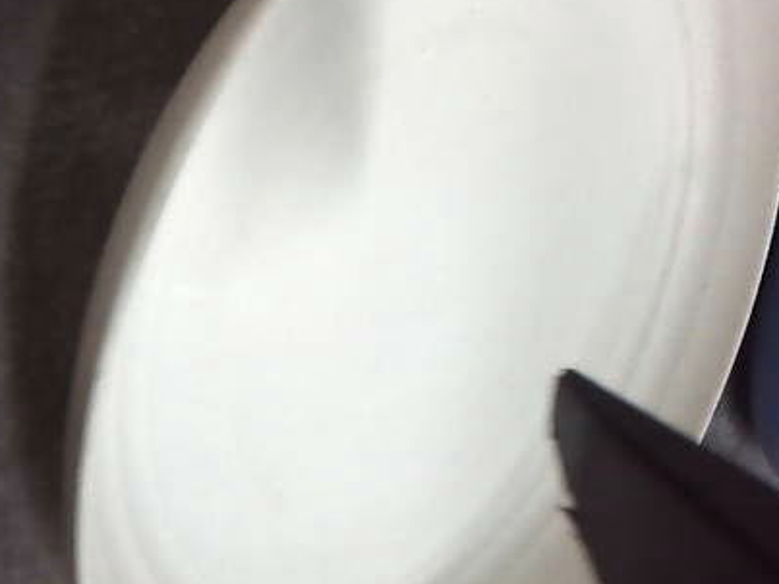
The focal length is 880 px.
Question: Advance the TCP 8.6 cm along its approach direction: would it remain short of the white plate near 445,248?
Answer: no

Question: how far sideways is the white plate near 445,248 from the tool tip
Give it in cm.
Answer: Should be 3.7 cm to the right.

